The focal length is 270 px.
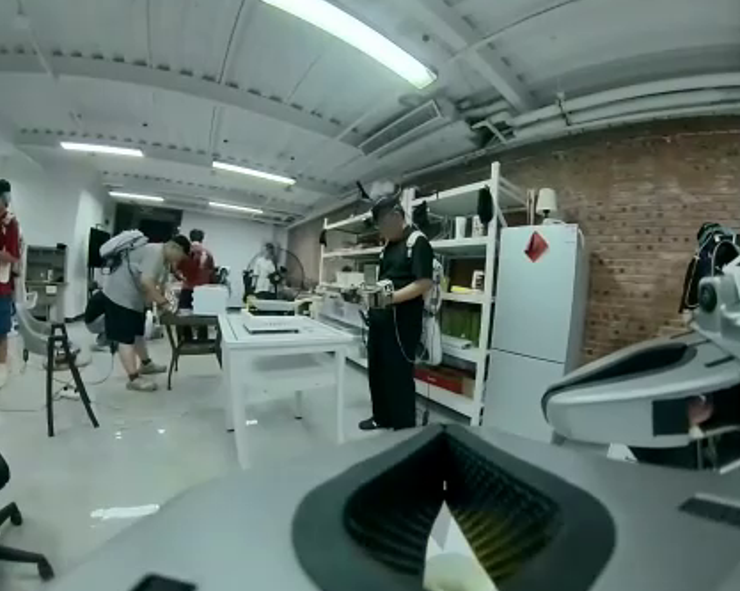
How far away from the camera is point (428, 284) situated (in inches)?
58.48

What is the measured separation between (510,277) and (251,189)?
522.8 cm

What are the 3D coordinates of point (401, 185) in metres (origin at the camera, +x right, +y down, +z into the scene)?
(0.388, -1.485, 3.425)

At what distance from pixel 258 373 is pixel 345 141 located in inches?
107.85

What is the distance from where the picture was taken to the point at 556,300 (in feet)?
4.228

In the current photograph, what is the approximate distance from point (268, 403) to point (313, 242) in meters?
3.752

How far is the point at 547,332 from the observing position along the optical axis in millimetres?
1329

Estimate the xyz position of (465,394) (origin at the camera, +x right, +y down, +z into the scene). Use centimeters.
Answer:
(74.1, 81.2, 196.7)

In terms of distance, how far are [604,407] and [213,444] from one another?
207.7 cm

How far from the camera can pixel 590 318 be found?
4.973 ft

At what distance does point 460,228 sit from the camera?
6.388 feet

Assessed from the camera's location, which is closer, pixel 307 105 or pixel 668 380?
pixel 668 380

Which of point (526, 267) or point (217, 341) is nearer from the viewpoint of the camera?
point (526, 267)

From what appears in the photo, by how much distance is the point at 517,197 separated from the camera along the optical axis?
1.791m

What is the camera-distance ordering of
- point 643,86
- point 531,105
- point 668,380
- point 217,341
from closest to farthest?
point 668,380, point 643,86, point 531,105, point 217,341

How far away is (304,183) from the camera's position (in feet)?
15.263

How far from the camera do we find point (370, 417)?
2030 millimetres

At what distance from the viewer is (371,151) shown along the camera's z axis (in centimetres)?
288.2

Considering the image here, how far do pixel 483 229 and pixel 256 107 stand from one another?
100.28 inches

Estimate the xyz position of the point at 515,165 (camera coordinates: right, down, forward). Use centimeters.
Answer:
(130.5, -123.4, 208.0)

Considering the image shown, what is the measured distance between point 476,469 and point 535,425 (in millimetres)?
1789

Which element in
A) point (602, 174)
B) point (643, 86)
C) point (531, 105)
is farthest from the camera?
point (531, 105)
